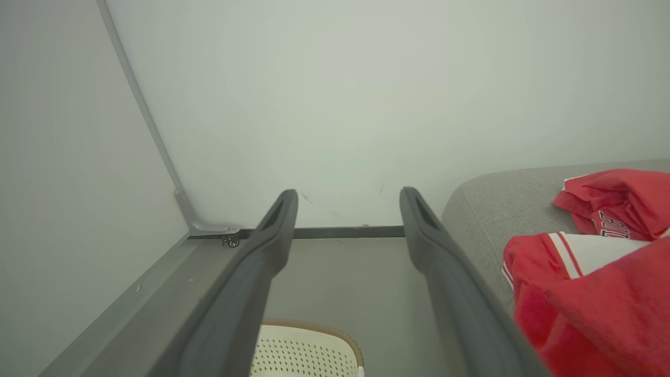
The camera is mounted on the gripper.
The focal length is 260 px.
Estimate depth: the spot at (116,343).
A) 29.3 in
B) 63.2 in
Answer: A
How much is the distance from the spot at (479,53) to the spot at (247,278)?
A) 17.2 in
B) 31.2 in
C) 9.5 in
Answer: B
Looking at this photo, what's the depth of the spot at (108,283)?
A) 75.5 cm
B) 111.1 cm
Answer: A
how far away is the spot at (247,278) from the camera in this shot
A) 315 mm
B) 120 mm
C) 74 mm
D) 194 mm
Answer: C
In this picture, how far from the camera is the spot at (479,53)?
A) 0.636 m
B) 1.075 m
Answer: A
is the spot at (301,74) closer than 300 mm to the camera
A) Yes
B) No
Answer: B
